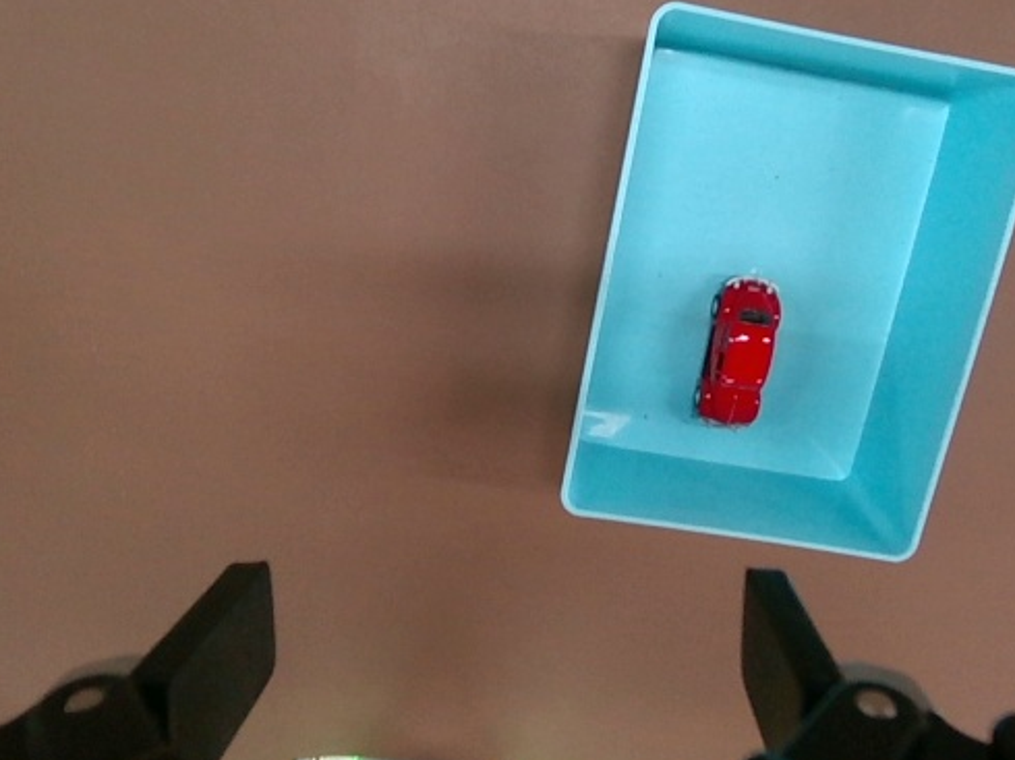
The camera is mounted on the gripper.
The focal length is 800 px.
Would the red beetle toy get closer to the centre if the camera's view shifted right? yes
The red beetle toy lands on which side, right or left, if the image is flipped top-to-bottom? right
